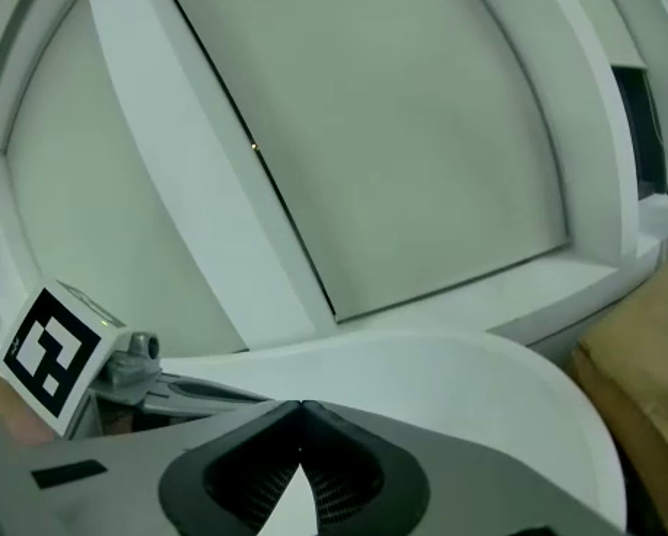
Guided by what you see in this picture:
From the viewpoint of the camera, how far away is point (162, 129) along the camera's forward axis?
0.38 m

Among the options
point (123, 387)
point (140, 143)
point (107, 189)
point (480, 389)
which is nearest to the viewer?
point (123, 387)

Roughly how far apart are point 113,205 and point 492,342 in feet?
3.88

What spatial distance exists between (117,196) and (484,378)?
1.16m

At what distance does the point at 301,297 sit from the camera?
0.50 meters

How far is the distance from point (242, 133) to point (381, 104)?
363mm

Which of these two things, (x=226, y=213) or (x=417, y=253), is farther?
(x=417, y=253)

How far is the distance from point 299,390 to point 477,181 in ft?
2.36

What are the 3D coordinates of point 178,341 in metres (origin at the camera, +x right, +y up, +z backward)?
(-0.649, -0.298, -0.753)

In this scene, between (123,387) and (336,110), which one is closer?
(123,387)

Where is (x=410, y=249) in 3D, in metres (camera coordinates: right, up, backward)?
(0.214, 0.055, -0.618)

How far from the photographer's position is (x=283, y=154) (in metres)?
0.56

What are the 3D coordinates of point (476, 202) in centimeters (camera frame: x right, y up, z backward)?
(38.9, 18.4, -56.2)

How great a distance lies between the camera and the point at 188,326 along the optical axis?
0.72 m

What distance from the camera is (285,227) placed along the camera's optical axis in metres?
0.57

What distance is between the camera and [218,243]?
45.6 centimetres

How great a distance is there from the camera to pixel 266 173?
0.58 metres

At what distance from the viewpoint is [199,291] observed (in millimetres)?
669

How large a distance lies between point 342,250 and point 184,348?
76.6cm

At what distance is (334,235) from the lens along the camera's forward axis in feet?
2.04

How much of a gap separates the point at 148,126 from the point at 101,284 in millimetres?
852

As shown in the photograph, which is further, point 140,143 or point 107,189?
point 107,189

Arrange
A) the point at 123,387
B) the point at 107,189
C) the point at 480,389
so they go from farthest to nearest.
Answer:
1. the point at 107,189
2. the point at 480,389
3. the point at 123,387
